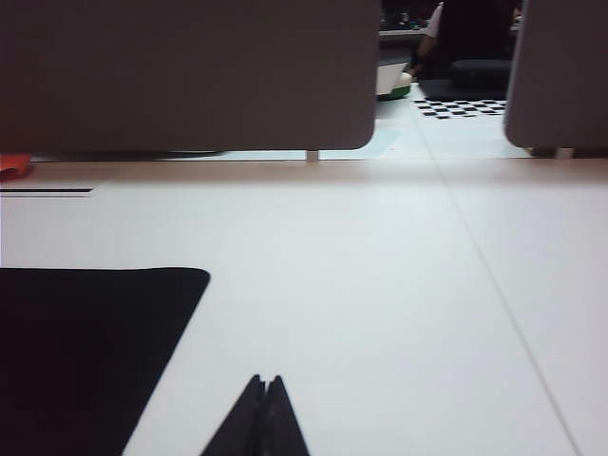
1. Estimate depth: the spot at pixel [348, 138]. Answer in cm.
Roughly 69.8 centimeters from the viewpoint.
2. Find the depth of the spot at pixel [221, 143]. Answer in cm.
72.1 centimeters or so.
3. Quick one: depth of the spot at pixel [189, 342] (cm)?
34.7 centimeters.
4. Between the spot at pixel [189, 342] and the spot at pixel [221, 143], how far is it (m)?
0.442 meters or so.
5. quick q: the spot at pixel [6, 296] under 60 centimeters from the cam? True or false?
true
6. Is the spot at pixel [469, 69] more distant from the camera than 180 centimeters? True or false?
false
